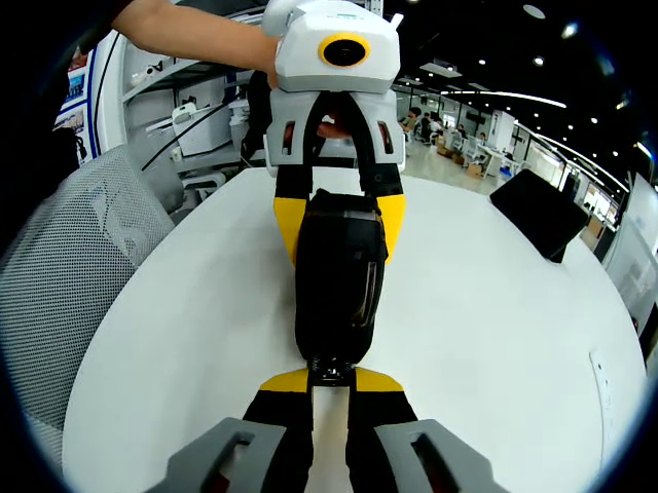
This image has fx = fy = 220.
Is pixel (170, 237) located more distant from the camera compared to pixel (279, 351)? yep
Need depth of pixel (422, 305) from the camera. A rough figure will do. 174 mm
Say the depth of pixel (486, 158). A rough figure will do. 2909 mm
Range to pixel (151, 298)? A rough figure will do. 159 mm
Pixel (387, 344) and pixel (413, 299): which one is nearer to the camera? pixel (387, 344)
